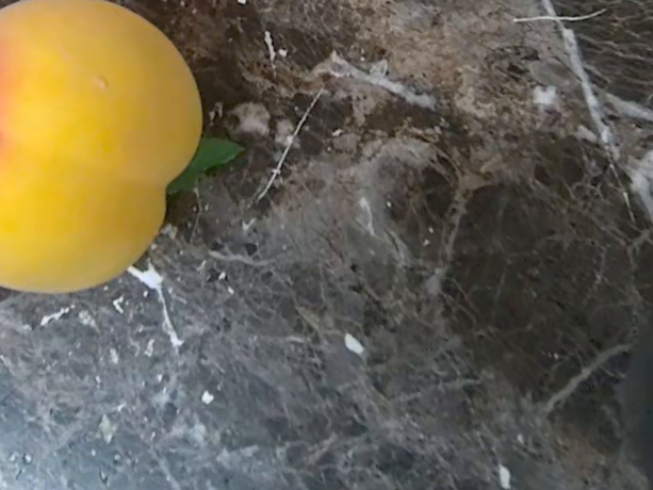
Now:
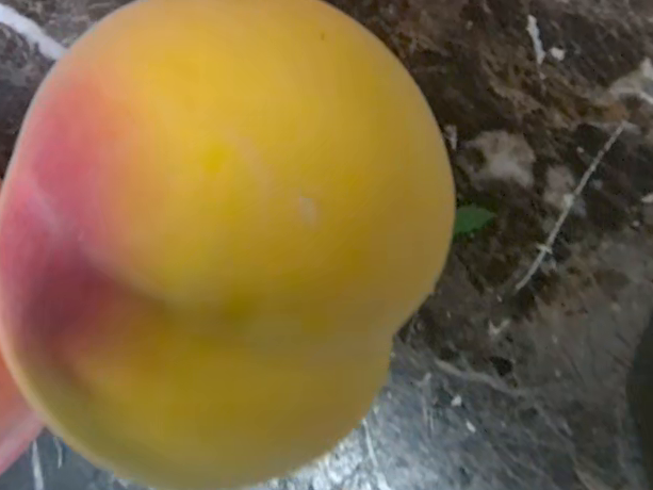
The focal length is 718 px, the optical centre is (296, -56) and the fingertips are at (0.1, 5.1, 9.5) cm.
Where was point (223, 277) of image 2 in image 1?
[64, 128]
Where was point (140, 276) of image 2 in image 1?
[13, 129]
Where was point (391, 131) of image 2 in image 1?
[154, 61]
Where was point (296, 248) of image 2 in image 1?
[108, 113]
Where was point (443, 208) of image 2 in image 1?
[191, 115]
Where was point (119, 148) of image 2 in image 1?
[0, 61]
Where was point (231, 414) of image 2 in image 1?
[72, 216]
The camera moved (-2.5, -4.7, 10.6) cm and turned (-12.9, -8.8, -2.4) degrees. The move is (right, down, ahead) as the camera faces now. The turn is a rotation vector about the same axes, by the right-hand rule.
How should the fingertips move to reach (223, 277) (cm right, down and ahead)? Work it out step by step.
Same point in image 1: (64, 128)
Lens distortion: small
Corrected for the turn = (64, 128) rotated by (12.9, 8.8, 2.4) degrees = (182, -48)
Parallax in y = -48 - 277 = -325 px
Pixels from centre = -48 - (-56) = 8 px
Depth = (focal length × move down - pixels from centre × move ahead) / parallax = (718 × (-4.7) - 8 × 10.6) / (-325) = (-3374.6 - 84.8) / (-325) = -3459.4 / (-325) = 10.6 cm
Right of the camera ≈ -1.1 cm
Down from the camera ≈ 4.6 cm
From the fingertips = (right, down, depth) - fingertips = (-1.1, 4.6, 10.6) - (0.1, 5.1, 9.5) = (-1.2, -0.5, 1.1) cm
Between the fingers? maybe
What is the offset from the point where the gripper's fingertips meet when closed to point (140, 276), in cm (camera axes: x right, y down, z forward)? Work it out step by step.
Same point in image 1: (13, 129)
Lens distortion: small
Corrected for the turn = (13, 129) rotated by (12.9, 8.8, 2.4) degrees = (137, -50)
Parallax in y = -50 - 276 = -326 px
Pixels from centre = -50 - (-56) = 6 px
Depth = (focal length × move down - pixels from centre × move ahead) / parallax = (718 × (-4.7) - 6 × 10.6) / (-326) = (-3374.6 - 63.6) / (-326) = -3438.2 / (-326) = 10.5 cm
Right of the camera ≈ -2.3 cm
Down from the camera ≈ 4.5 cm
From the fingertips = (right, down, depth) - fingertips = (-2.3, 4.5, 10.5) - (0.1, 5.1, 9.5) = (-2.4, -0.6, 1.0) cm
Between the fingers? maybe
